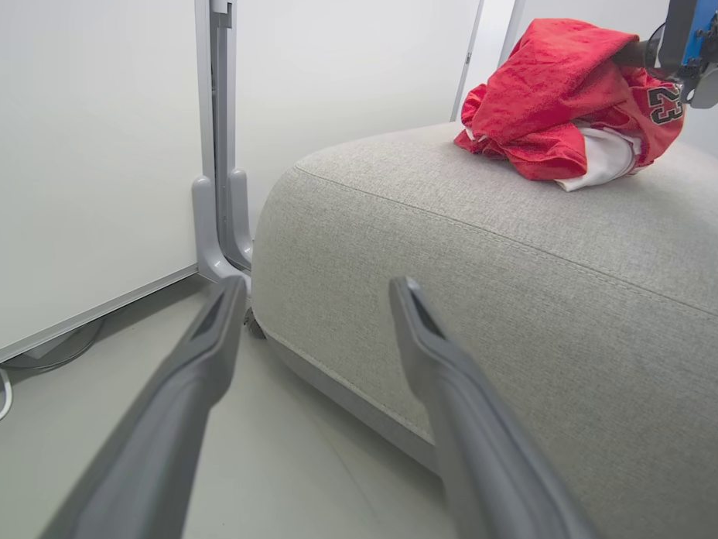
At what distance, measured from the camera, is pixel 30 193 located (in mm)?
407

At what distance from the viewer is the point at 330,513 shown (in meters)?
0.42

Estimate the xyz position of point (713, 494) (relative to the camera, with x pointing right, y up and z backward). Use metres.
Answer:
(0.231, -0.146, -0.250)

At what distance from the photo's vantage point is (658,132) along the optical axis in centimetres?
35.4

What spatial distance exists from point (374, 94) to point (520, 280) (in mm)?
805

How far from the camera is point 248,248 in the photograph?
0.73 meters

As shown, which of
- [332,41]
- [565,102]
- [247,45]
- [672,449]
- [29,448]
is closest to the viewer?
[672,449]

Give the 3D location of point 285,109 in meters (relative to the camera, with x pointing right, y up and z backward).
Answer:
(-0.143, 0.311, -0.715)

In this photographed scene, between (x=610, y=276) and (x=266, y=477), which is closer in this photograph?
(x=610, y=276)

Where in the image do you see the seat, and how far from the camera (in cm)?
[532,317], 28.8 cm

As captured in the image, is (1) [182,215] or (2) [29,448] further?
(1) [182,215]

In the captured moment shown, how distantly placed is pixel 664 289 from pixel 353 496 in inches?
14.72

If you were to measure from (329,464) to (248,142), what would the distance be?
1.788ft

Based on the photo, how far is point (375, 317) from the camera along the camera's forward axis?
0.37m

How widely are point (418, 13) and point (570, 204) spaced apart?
89.0 centimetres

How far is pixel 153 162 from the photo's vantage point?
527 millimetres

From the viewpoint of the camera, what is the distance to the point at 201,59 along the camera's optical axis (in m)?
0.53

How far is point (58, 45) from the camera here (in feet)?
1.23
